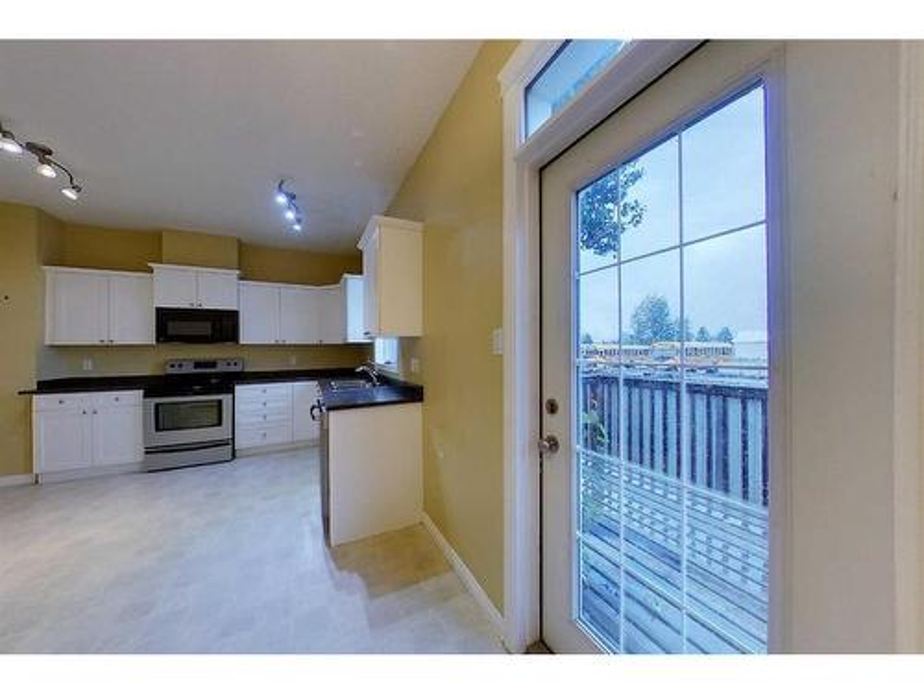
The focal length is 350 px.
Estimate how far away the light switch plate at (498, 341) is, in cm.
150.7
